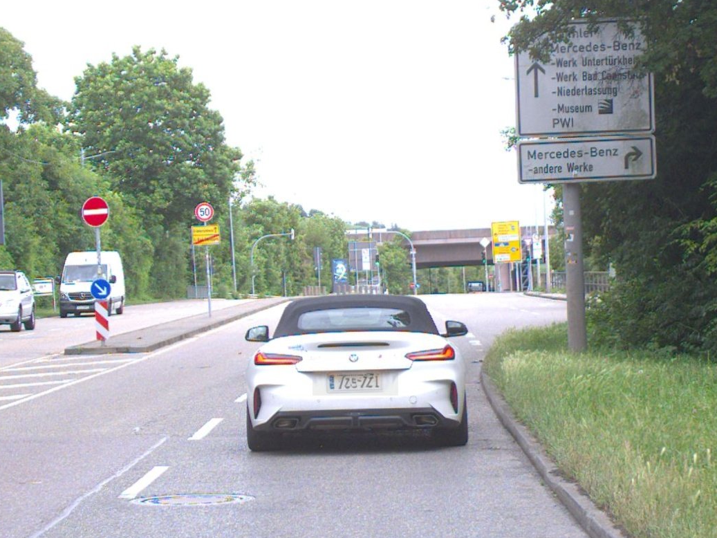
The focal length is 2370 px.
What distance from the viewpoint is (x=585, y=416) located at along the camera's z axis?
18010 millimetres

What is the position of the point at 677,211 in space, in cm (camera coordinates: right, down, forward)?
(492, -88, 3664)

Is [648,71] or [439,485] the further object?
[648,71]

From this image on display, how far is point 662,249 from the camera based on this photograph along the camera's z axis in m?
36.6

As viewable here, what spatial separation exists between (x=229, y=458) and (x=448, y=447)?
75.8 inches

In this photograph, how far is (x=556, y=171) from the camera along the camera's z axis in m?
32.8

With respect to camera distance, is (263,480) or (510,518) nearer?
(510,518)

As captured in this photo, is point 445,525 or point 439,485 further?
point 439,485

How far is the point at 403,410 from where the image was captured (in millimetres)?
18699

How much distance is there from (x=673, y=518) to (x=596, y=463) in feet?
12.5

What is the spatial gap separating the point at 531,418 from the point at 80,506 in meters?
7.07

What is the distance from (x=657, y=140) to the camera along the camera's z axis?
32.7 meters

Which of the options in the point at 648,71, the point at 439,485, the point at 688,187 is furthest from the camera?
the point at 688,187

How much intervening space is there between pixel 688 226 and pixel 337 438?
17596 millimetres

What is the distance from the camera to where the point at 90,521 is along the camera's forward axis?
48.9 ft

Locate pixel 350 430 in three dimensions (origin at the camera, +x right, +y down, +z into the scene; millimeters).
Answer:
(-59, 1268, 18717)

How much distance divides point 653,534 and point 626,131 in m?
20.9

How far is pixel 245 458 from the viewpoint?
19.9 m

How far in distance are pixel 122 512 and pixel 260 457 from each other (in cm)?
455

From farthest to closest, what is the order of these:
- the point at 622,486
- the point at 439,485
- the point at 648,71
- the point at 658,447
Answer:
the point at 648,71 > the point at 439,485 > the point at 658,447 > the point at 622,486

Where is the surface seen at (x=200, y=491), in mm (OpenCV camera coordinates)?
(-1126, 1581, 16925)

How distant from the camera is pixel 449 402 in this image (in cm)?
1877

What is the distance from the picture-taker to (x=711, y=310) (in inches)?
1324
